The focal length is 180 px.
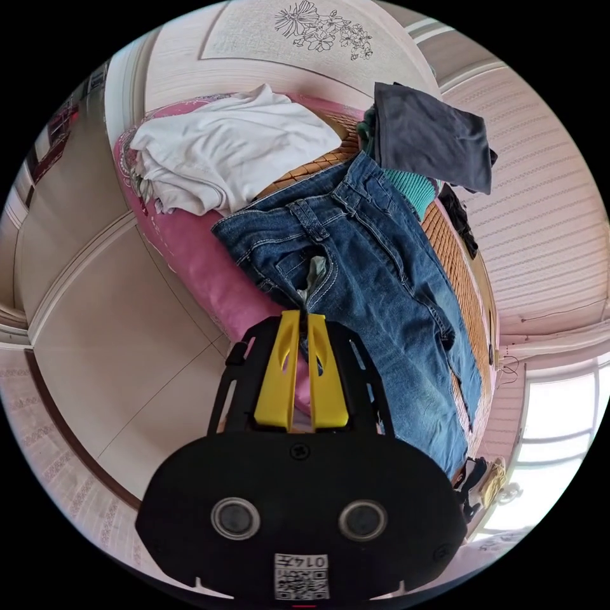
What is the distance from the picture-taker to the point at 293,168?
0.26m

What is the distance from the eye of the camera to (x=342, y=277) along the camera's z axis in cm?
22.9

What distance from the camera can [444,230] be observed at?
25.68 inches

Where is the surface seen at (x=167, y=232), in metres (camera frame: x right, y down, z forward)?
(-0.205, -0.116, 0.200)

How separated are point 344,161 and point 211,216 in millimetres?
354

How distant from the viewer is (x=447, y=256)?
585 millimetres

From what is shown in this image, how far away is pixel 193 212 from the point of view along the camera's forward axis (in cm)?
17.9

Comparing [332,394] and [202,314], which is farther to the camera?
[202,314]

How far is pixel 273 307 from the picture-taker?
228 millimetres

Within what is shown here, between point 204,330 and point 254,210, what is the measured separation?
0.65 m

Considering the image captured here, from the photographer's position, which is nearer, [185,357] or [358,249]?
[358,249]

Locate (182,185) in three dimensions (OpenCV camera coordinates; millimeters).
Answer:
(-164, -166, 166)

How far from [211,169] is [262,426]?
29.4 centimetres

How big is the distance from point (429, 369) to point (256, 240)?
40.8cm

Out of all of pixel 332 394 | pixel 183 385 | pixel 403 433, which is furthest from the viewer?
pixel 183 385

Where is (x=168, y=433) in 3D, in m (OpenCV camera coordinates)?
(-0.610, 0.541, 0.535)

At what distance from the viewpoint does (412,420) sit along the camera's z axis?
0.978 feet

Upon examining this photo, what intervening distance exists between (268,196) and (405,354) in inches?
13.27

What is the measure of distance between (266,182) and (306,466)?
30.9cm

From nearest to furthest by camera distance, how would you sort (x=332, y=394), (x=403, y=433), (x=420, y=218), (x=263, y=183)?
1. (x=332, y=394)
2. (x=263, y=183)
3. (x=403, y=433)
4. (x=420, y=218)

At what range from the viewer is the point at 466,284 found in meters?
0.70

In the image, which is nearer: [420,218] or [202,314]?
[420,218]

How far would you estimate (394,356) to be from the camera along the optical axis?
0.888 feet
